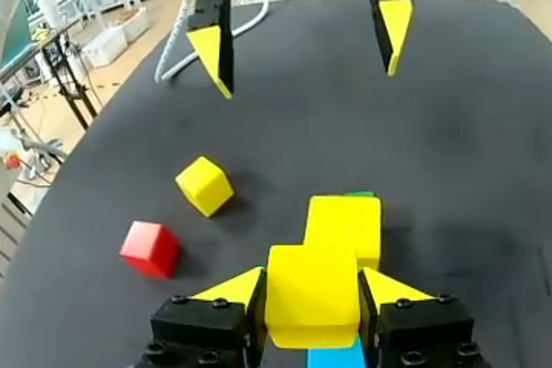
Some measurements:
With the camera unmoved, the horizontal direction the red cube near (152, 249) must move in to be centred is right.
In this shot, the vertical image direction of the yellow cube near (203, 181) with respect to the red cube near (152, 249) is up.
